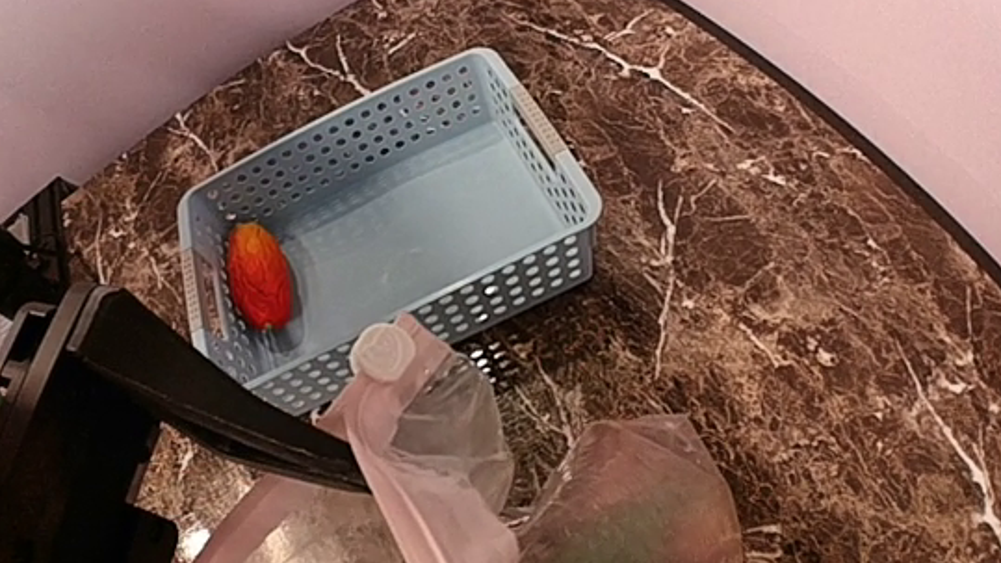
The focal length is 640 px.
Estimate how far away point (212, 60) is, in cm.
71.5
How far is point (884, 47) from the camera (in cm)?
40.3
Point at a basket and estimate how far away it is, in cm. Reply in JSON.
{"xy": [435, 203], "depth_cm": 53.3}
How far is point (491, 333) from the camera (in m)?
0.47
